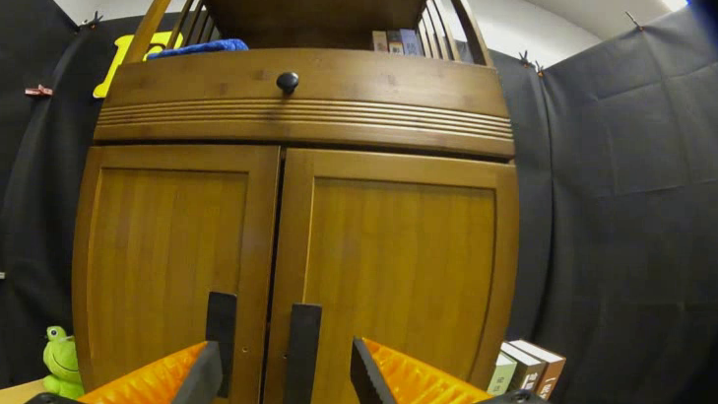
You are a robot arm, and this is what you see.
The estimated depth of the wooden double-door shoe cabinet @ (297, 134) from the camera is 33.5 centimetres.
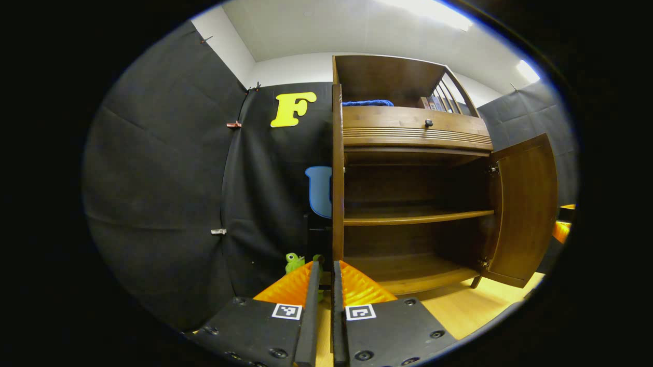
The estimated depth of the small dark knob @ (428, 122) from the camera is 40.9 centimetres.
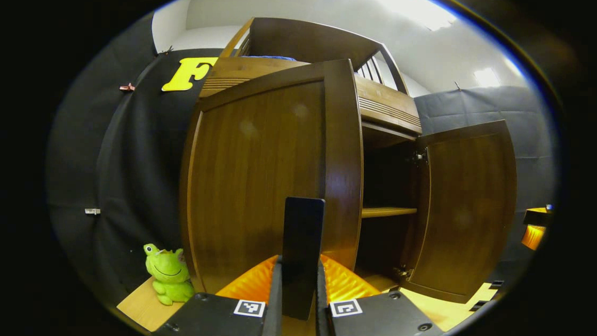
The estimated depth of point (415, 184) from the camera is 40.7 centimetres.
